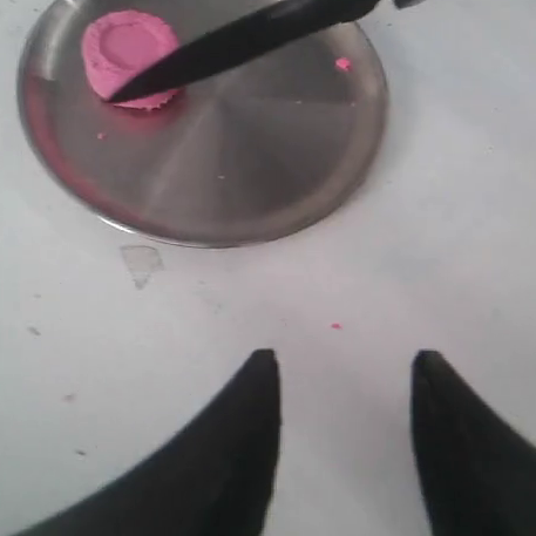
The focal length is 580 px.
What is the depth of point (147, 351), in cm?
35.1
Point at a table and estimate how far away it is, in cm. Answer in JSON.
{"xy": [336, 326], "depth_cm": 37.7}
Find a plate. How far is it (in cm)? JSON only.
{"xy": [260, 160], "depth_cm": 41.8}
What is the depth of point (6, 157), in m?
0.388
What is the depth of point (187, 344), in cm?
35.7
